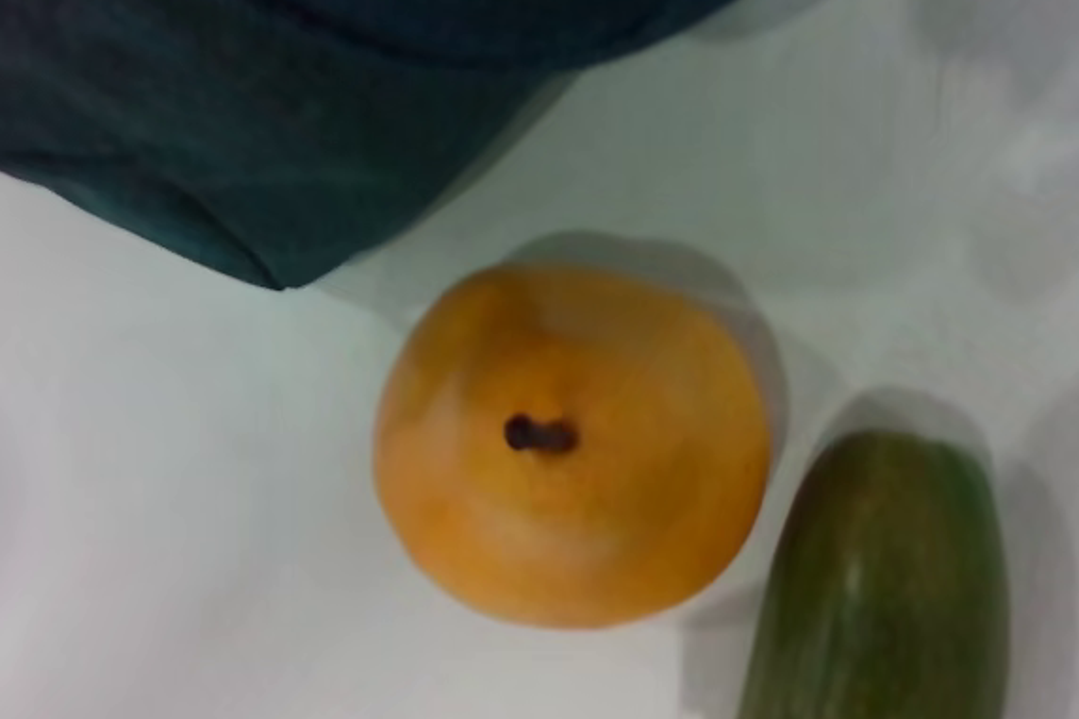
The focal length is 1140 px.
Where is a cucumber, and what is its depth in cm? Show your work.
Position in the image: (883, 638)
Opposite edges: (768, 583), (1006, 583)
Size in pixels = 1006 − 768 = 238 px
Physical size ≈ 4.4 cm
Depth = focal length × physical size / size in pixels = 1140 × 4.4 / 238 = 21.1 cm
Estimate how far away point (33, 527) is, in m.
0.293
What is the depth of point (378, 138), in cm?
23.5
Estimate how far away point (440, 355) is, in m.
0.216
